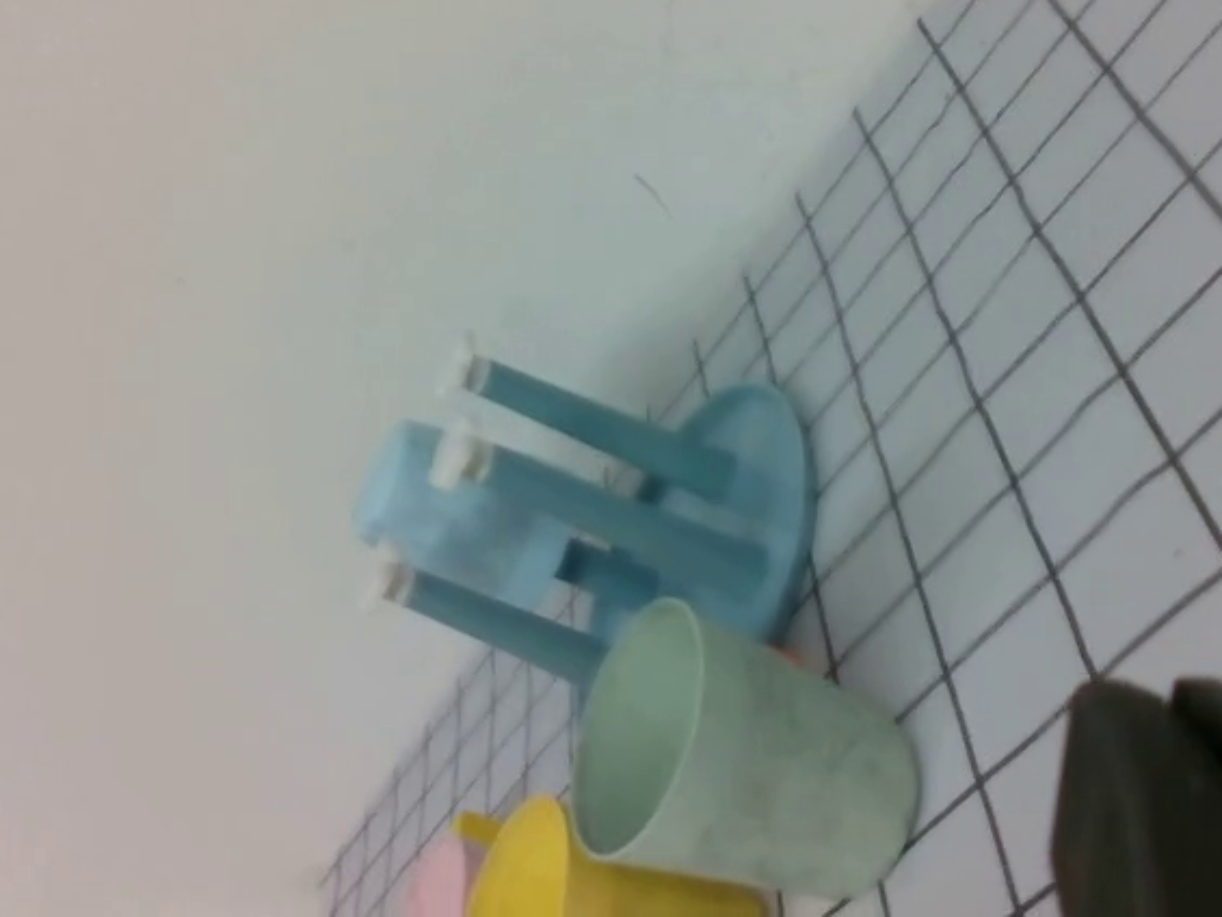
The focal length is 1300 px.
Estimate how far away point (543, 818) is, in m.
0.397
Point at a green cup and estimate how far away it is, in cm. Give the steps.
Pixel: (736, 753)
Endpoints: (580, 719), (920, 784)
Apparent span = sqrt((920 - 580)^2 + (784 - 719)^2) = 346 px
True span ≈ 9.9 cm
Distance = focal length * true span / apparent span = 1300 * 9.9 / 346 = 37.2 cm
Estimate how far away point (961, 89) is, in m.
0.509
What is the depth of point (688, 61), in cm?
56.4
